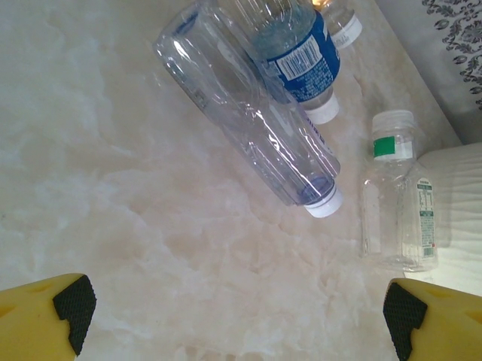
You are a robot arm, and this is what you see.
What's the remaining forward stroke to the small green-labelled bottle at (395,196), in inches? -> 7.8 in.
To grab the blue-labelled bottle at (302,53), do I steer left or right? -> Right.
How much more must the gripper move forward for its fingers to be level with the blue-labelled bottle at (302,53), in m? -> 0.150 m.
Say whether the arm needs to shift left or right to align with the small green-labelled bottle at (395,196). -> Right.
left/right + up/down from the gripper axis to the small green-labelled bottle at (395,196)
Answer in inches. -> Right by 6.4 in, down by 2.9 in.
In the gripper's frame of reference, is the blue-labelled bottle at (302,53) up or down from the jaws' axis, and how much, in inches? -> Up by 2.5 in.
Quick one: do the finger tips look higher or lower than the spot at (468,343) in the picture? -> Higher.
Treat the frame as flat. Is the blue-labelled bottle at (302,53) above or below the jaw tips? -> Above.
